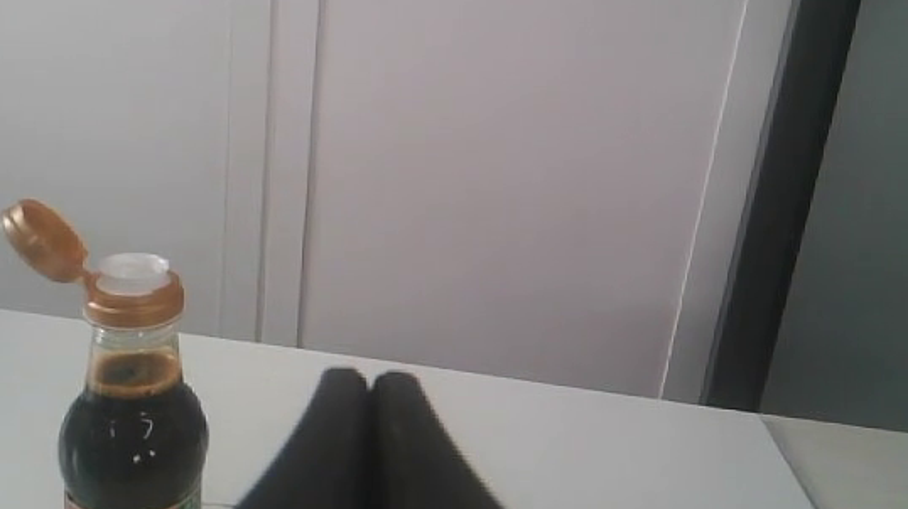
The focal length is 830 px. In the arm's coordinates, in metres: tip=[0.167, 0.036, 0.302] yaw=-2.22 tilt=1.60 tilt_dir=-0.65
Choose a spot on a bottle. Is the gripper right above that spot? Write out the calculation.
Bottle: pixel (132, 467)
Where the gripper would land: below the picture
Offset right in the picture ≈ -0.095 m
Offset up in the picture ≈ 0.204 m
Picture right, in the arm's axes = (cos(yaw), sin(yaw)) = (cos(-2.22), sin(-2.22)) = (-0.605, -0.797)
Picture up, in the arm's axes = (-sin(yaw), cos(yaw)) = (0.797, -0.605)
Move = offset right × picture right + offset up × picture up = -0.095 × (-0.605, -0.797) + 0.204 × (0.797, -0.605) = (0.220, -0.048) m
New position = tip + move = (0.167, 0.036) + (0.220, -0.048) = (0.387, -0.012) m
Distance to move = √(0.220² + (-0.048)²) = 0.225 m
Lined up (within 0.02 m)? 0.225 ≥ 0.02, so no
